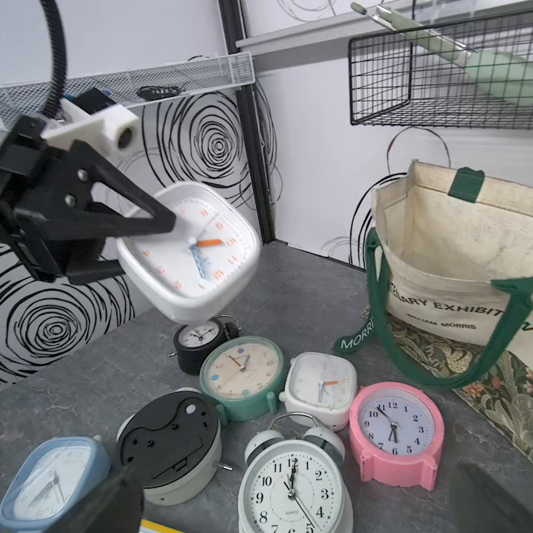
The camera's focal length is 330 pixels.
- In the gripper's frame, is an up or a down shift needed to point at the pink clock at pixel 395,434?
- Shift down.
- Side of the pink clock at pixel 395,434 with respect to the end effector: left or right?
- right
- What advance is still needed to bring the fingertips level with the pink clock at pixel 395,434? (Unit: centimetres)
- I'd say 20.7 cm.
